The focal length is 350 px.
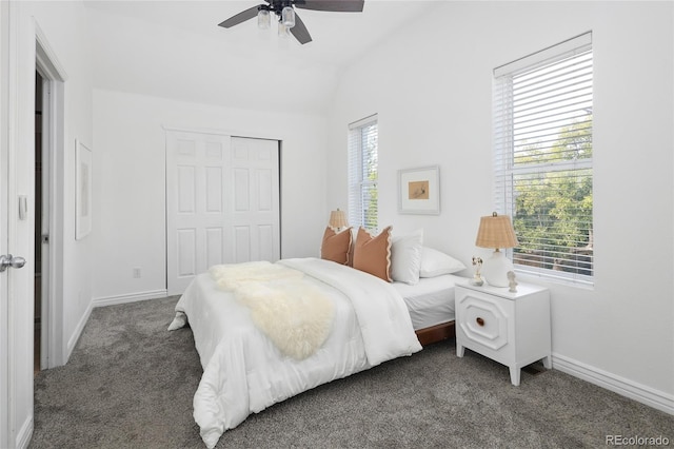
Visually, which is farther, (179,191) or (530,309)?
(179,191)

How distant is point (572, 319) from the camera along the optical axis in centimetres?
228

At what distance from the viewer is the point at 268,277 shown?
2746mm

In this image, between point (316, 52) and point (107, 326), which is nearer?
point (107, 326)

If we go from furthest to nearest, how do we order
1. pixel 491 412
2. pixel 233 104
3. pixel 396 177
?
pixel 233 104, pixel 396 177, pixel 491 412

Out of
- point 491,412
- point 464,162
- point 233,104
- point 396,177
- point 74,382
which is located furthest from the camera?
point 233,104

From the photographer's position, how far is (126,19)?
3.40 m

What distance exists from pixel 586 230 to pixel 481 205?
0.77m

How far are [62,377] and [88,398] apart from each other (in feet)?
1.38

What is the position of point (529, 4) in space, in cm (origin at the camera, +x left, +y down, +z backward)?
(-138, -158, -249)

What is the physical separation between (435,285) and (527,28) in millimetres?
2000

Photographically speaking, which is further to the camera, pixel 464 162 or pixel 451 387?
pixel 464 162

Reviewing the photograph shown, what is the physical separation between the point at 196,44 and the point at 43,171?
2216 mm

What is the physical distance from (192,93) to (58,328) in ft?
9.89

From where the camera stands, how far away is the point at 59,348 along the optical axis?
2420mm

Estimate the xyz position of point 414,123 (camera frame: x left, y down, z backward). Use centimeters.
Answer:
(-80, -103, -355)

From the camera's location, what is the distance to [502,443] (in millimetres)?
1629

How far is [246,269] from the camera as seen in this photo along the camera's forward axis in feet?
9.96

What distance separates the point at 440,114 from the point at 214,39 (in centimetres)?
263

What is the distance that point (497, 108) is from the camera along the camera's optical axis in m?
2.76

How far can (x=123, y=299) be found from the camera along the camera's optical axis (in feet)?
13.3

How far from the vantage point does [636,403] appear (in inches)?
76.7

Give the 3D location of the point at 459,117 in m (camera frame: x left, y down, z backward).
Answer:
(-1.08, -0.94, -3.04)
